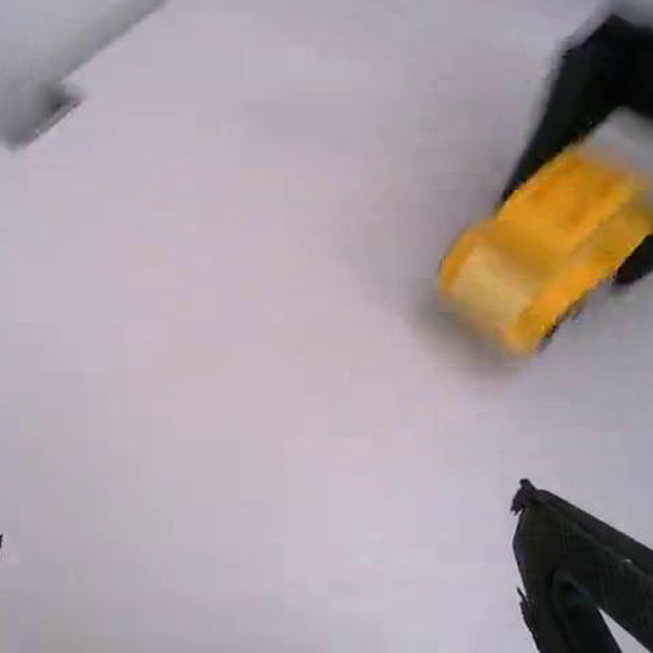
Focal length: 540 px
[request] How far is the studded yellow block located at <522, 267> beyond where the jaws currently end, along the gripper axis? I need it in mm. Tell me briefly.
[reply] Around 140 mm to go.
